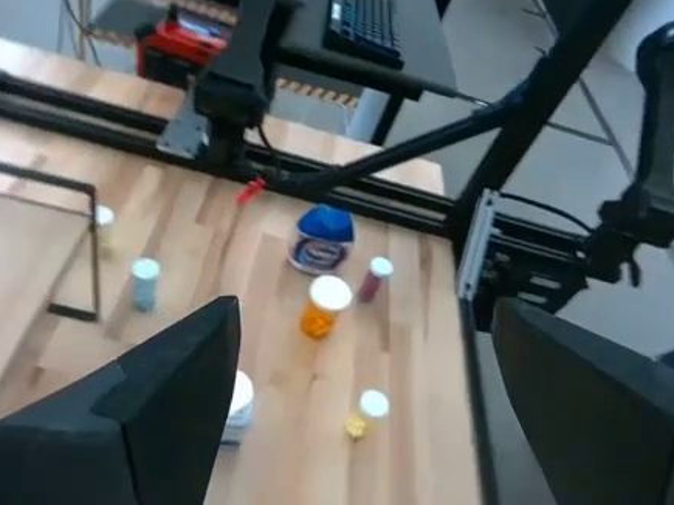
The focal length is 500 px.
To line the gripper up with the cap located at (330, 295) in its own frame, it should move 0.4 cm to the left and 19.4 cm down.
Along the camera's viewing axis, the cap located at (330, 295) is 53.9 cm out.
